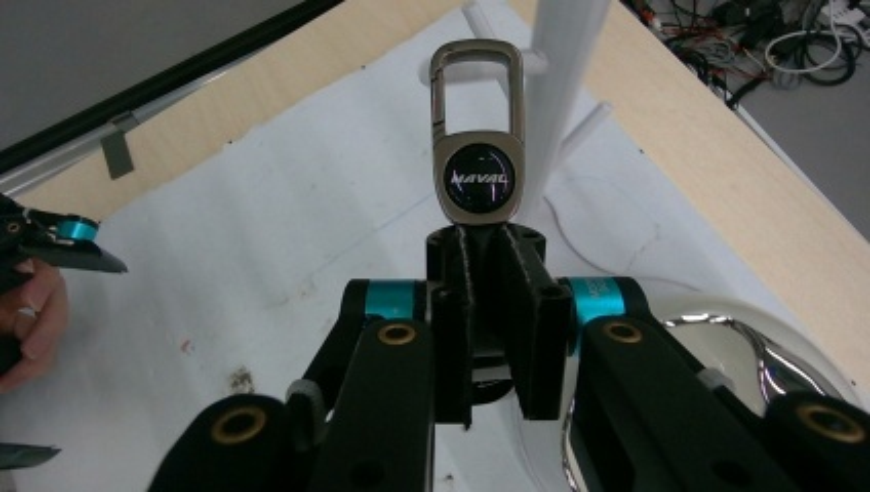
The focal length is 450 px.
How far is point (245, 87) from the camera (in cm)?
39.0
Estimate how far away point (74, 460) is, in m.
0.308
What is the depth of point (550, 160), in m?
0.218
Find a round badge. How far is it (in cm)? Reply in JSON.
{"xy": [479, 171], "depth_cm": 12.2}
